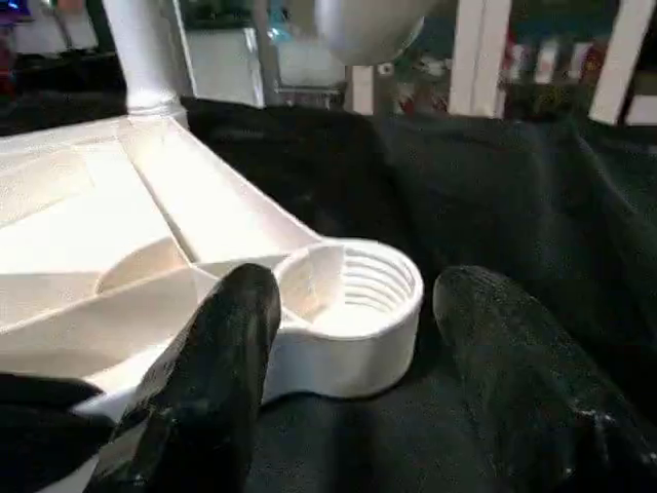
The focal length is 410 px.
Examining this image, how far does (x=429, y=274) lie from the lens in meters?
0.266

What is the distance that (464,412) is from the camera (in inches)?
7.20

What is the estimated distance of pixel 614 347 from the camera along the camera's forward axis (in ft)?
0.680

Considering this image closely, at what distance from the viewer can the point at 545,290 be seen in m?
0.248

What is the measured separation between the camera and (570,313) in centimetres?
23.1
